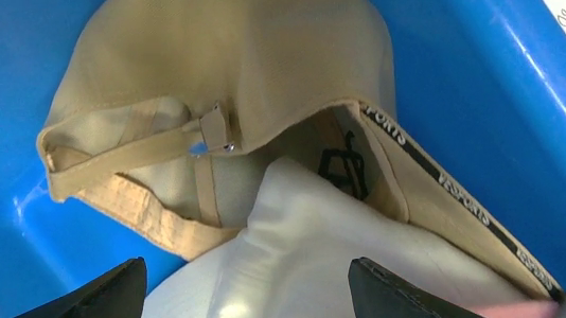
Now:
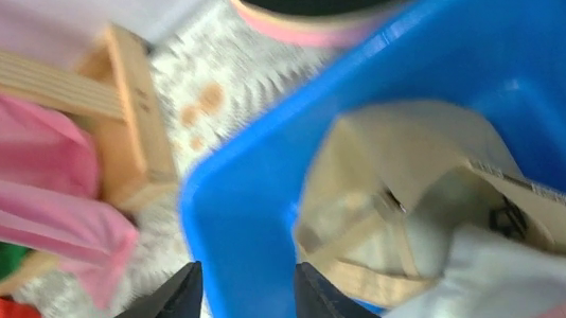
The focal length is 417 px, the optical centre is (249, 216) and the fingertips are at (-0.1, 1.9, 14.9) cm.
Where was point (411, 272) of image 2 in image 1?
[209, 214]
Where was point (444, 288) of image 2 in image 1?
[245, 244]
